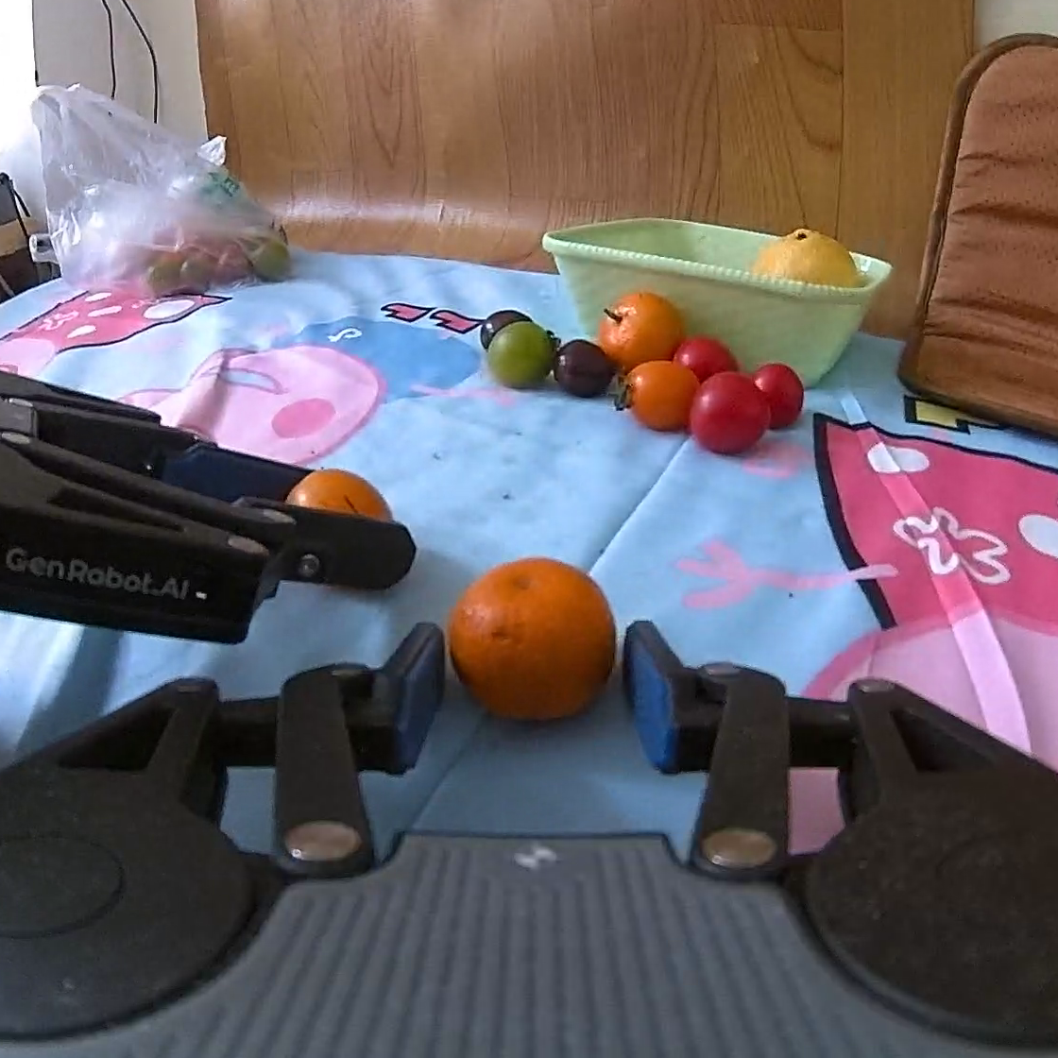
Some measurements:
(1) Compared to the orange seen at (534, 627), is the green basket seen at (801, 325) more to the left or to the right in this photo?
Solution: right
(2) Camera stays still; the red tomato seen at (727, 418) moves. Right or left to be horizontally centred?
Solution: left
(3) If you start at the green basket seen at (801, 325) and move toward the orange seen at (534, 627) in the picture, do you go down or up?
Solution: down
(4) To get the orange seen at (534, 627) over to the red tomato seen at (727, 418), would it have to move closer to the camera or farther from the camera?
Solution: farther
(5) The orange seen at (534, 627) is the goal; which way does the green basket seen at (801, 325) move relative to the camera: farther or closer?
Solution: closer
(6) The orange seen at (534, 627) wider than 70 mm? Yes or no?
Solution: No.
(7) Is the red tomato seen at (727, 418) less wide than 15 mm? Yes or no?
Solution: No.
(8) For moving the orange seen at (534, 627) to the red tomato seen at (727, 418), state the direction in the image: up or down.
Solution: up
